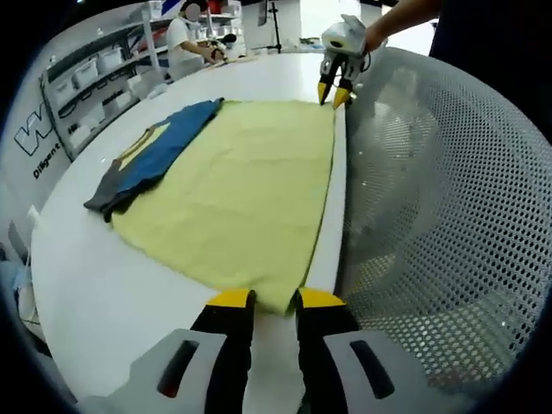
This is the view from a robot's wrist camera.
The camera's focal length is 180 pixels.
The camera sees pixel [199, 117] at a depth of 31.7 cm.
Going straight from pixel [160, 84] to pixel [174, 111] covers 66.9 cm.
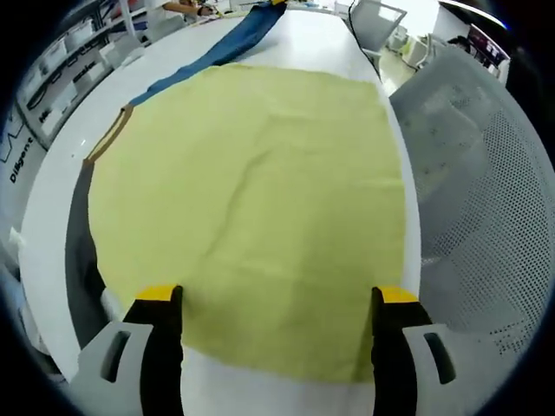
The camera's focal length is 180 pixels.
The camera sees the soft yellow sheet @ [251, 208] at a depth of 13.7 cm.
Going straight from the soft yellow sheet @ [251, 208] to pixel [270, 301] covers 6.8 cm.
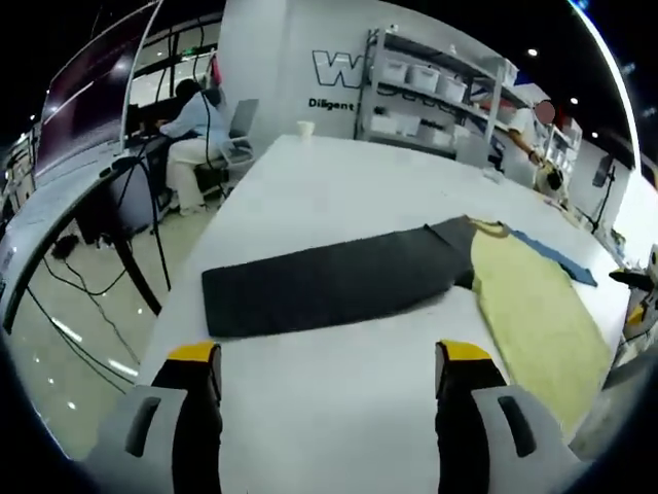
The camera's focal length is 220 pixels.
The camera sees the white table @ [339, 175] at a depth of 49.2 cm.
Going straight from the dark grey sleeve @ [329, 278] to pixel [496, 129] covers 390.9 cm.
